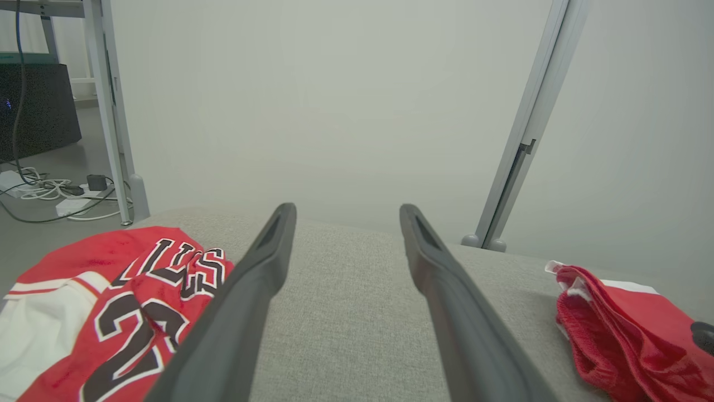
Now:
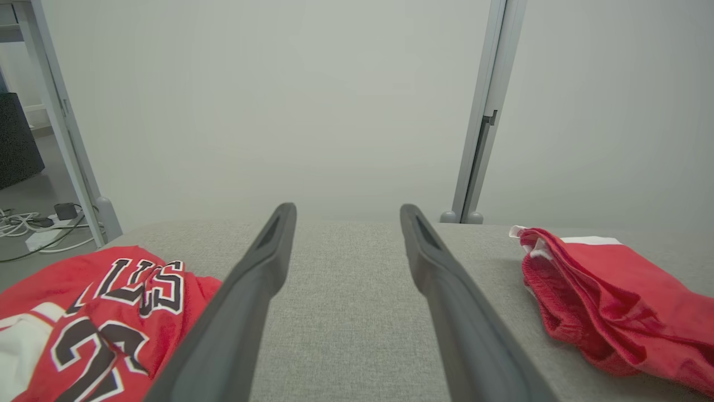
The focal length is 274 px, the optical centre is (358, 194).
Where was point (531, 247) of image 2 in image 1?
[567, 284]
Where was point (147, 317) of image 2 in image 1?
[187, 300]
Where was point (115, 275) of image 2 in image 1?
[159, 254]
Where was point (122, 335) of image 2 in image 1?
[164, 315]
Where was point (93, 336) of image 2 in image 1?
[136, 312]
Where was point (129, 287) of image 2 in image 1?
[173, 268]
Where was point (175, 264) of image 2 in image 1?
[216, 252]
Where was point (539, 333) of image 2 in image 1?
[569, 373]
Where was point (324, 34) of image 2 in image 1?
[372, 45]
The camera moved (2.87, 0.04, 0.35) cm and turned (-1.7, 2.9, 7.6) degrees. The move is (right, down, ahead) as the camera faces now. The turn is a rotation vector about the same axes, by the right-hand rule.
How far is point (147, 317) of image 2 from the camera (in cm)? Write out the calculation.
Same point in image 1: (187, 300)
Lens distortion: too large to triangulate
Depth: about 19.9 cm
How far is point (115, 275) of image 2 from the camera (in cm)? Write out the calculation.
Same point in image 1: (159, 254)
Lens distortion: too large to triangulate
Depth: about 22.3 cm
